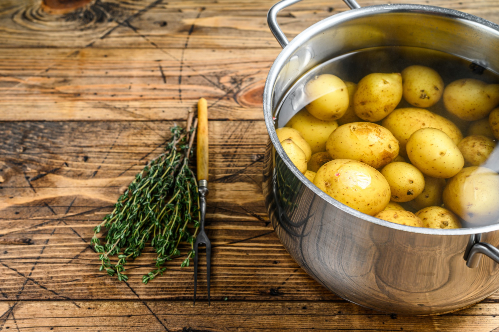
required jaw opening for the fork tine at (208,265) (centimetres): 0.4
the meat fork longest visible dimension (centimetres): 22.0
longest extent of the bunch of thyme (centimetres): 17.7
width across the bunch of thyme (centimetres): 8.3
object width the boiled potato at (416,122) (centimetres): 4.4
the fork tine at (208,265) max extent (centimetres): 6.4
